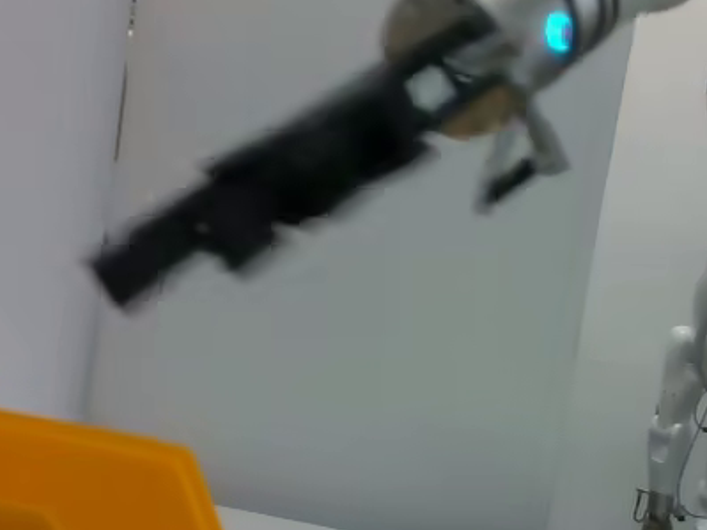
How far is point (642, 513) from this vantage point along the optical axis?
2425 millimetres

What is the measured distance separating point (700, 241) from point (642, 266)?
0.140 m

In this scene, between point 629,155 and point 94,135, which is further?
point 629,155

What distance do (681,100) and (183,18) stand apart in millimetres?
1838

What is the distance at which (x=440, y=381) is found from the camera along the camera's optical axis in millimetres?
858

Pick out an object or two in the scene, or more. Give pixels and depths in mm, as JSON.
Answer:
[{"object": "yellow bin", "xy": [32, 525], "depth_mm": 414}]

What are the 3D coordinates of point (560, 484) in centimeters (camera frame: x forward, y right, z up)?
(256.3, 49.8, -52.9)

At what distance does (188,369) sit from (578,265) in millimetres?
331

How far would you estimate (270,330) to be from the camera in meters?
0.887

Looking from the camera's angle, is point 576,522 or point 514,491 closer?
point 514,491

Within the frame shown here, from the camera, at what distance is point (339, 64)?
0.873 m

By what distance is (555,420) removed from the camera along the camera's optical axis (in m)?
0.840

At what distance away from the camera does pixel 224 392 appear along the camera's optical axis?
2.938ft

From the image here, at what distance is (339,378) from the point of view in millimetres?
875

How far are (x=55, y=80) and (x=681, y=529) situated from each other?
1.800m

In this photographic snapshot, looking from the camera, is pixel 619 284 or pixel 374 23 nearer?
pixel 374 23

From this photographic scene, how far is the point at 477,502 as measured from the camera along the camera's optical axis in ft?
2.796

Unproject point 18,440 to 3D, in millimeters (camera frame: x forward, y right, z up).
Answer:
(556, -172, -90)
